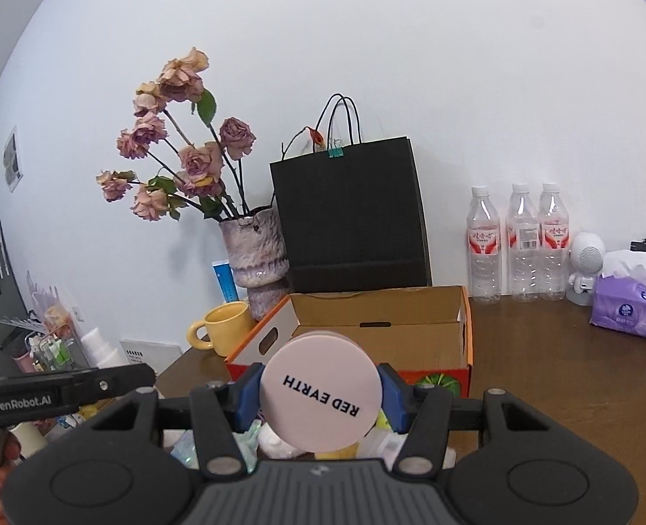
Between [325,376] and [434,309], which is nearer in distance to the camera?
[325,376]

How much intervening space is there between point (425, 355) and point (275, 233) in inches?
14.77

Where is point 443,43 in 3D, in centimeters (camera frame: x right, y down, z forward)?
(22.3, -41.8, 48.1)

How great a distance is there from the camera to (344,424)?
0.360ft

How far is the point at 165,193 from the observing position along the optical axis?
1.913 feet

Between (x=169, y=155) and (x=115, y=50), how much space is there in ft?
1.606

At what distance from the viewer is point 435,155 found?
566 mm

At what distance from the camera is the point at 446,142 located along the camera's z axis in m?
0.551

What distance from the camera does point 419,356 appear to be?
0.467 meters

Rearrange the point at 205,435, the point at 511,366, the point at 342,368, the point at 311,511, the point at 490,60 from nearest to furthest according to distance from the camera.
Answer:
the point at 311,511 → the point at 205,435 → the point at 342,368 → the point at 511,366 → the point at 490,60

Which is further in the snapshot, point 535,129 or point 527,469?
point 535,129

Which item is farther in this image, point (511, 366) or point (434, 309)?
point (434, 309)

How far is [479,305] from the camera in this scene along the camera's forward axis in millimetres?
579

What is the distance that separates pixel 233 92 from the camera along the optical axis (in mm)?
659

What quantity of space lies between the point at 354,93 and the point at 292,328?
0.478 m

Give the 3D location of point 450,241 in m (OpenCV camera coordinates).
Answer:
(0.252, -0.046, 0.611)

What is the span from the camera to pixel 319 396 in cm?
11.2

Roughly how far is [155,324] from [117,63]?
0.924 meters

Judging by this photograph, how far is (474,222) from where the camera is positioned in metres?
0.541

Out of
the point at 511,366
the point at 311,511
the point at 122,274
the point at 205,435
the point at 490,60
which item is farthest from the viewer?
the point at 122,274

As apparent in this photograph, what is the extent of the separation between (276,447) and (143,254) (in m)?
0.866

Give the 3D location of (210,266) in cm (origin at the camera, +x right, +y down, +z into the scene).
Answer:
(-30.6, 0.8, 85.4)

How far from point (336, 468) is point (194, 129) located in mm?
837
